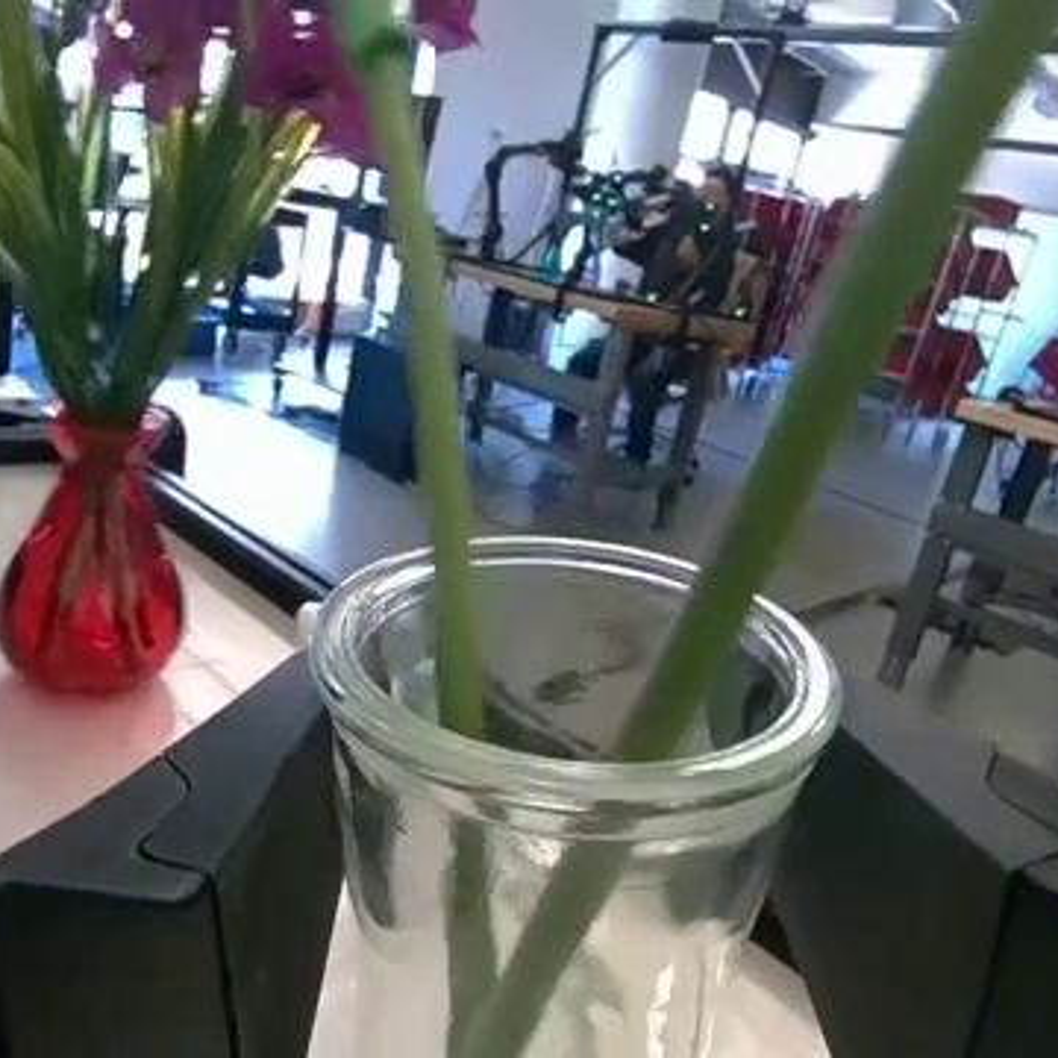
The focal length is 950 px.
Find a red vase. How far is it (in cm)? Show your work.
Position in the image: (86, 606)
Opposite edges: (16, 553), (166, 553)
Span in pixels = 166 - 16 = 150 px
Actual span: about 5.1 cm
Depth = focal length * actual span / span in pixels = 950 * 5.1 / 150 = 32.3 cm
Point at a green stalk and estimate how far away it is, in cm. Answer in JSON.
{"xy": [562, 912], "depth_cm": 8.0}
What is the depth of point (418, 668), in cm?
10.3
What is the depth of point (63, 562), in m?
0.328
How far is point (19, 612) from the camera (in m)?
0.331
